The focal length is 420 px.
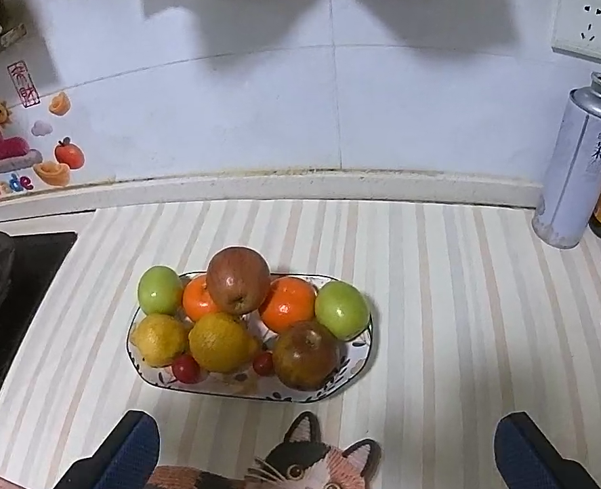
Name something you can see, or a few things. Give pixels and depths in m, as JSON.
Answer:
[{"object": "dish", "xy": [359, 362], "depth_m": 0.403}]

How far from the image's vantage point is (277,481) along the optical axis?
34.8 cm

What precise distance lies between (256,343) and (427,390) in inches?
7.35

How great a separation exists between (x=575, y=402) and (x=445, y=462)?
0.543 feet

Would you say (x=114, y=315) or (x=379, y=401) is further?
(x=114, y=315)

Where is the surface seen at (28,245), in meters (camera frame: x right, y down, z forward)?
(-0.500, -0.013, 0.653)

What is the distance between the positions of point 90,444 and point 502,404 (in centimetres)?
45.2

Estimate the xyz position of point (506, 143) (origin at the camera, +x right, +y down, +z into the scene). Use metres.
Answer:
(0.281, -0.147, 0.520)

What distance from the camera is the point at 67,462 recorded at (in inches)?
14.72

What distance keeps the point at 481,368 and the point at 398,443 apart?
12.5 cm

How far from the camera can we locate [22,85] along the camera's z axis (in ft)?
1.726

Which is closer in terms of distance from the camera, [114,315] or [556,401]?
[556,401]

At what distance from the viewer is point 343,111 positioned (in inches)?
20.98

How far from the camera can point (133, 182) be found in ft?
2.157

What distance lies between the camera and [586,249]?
506 mm

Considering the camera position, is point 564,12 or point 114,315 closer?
point 564,12

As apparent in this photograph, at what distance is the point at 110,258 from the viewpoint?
59.7cm

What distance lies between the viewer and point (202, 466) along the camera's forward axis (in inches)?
14.39
